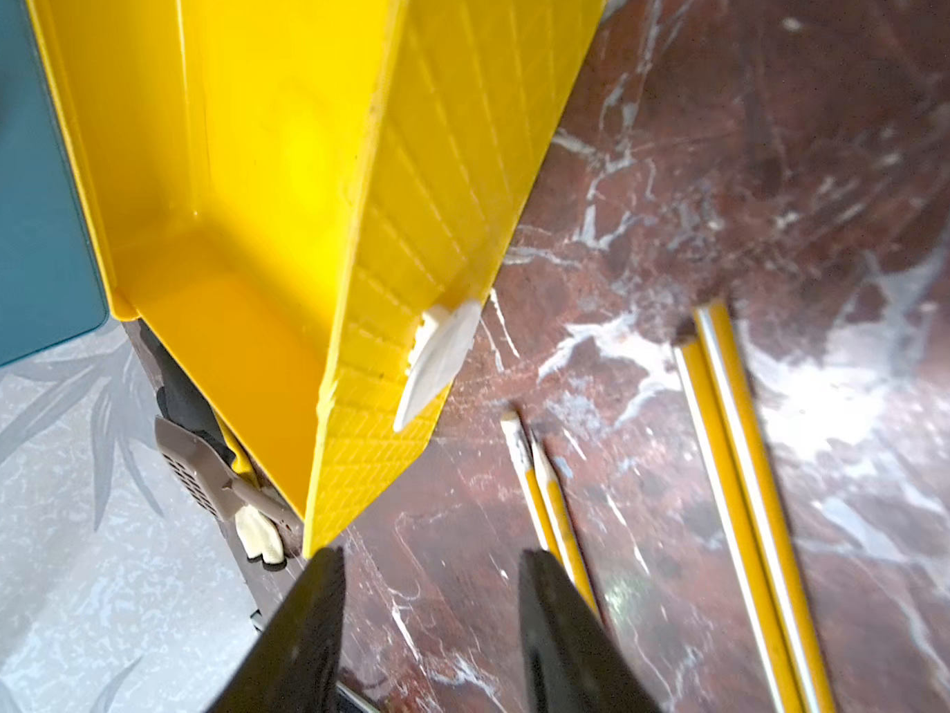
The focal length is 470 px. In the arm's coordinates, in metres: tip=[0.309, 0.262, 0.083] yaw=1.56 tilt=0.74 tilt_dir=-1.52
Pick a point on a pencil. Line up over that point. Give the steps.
Pencil: pixel (549, 483)
Going straight down, the gripper lands at: (600, 383)
Offset right in the picture ≈ -0.009 m
Offset up in the picture ≈ -0.044 m
Picture right, in the arm's axes = (cos(yaw), sin(yaw)) = (cos(1.56), sin(1.56)) = (0.011, 1.000)
Picture up, in the arm's axes = (-sin(yaw), cos(yaw)) = (-1.000, 0.011)
Move = offset right × picture right + offset up × picture up = -0.009 × (0.011, 1.000) + (-0.044) × (-1.000, 0.011) = (0.044, -0.009) m
Target = tip + move = (0.309, 0.262) + (0.044, -0.009) = (0.353, 0.253) m
Length of the move = √(0.044² + (-0.009)²) = 0.045 m
Lined up to begin with (within 0.02 m)? 0.045 ≥ 0.02, so no
